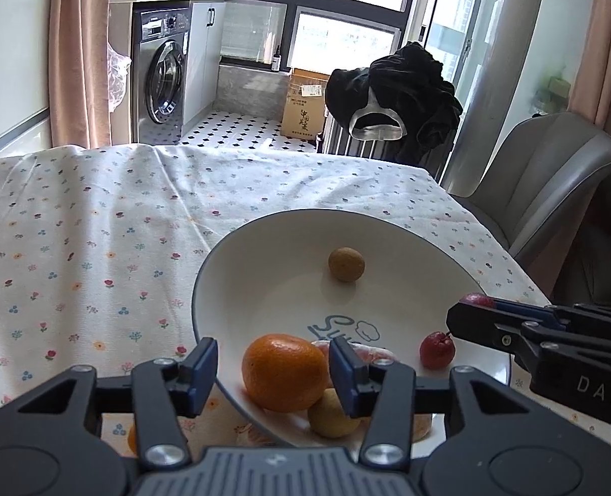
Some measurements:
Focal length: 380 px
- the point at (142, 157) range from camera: 393 mm.
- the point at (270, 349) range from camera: 171 mm.
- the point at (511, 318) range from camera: 157 mm.
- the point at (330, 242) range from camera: 297 mm.
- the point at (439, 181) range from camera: 1320 mm.
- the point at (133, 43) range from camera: 1267 mm.
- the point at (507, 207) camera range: 1082 mm.
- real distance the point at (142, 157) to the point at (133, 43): 1262 mm.
